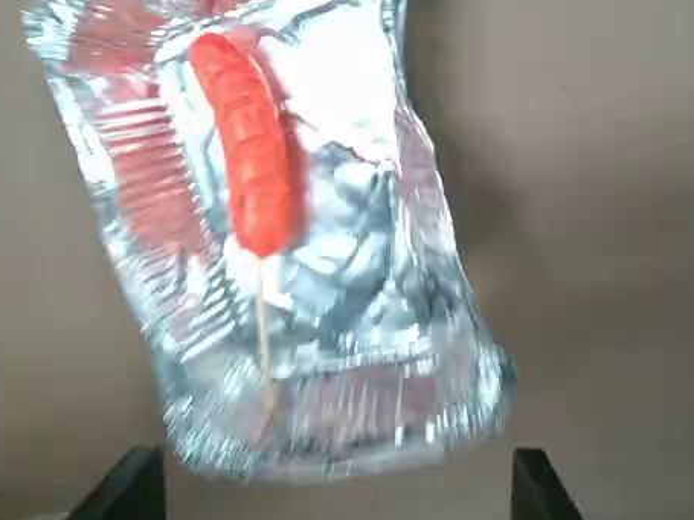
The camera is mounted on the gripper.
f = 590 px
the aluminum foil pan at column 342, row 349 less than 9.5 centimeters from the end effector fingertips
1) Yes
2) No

2

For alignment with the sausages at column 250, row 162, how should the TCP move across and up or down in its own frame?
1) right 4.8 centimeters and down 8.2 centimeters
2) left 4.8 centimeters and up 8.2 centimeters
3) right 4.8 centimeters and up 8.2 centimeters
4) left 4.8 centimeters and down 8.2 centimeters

2

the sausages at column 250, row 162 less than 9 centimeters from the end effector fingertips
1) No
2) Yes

1

